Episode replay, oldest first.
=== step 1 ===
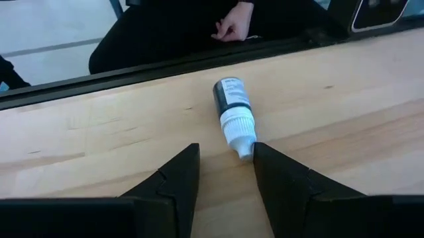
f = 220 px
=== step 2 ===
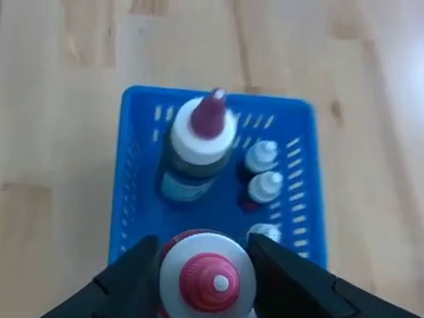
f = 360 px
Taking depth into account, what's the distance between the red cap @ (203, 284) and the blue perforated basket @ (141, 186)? 156 mm
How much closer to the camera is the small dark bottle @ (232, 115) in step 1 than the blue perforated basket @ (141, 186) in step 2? 129 mm
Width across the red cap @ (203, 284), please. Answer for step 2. 15 mm
